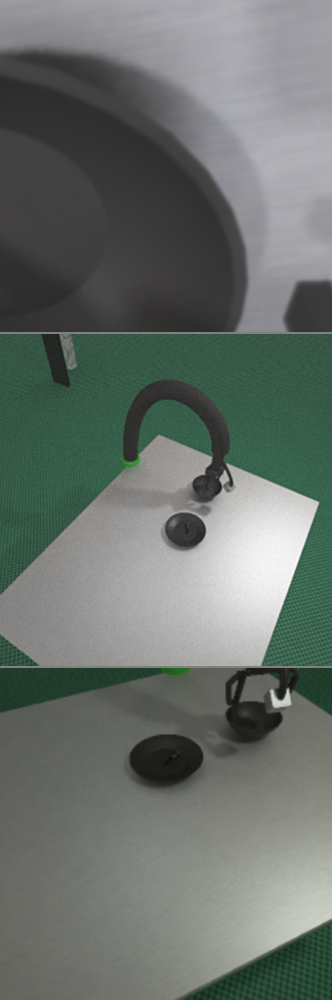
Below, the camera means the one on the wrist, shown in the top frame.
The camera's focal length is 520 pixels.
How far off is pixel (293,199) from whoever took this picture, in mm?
It's about 153 mm away.

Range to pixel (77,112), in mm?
About 107 mm.

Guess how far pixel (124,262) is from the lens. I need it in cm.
I'd estimate 14.6 cm.

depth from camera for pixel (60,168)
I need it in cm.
I'd say 13.0 cm.

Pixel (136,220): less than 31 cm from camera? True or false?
True

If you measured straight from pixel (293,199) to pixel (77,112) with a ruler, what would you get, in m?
Looks like 0.074 m.

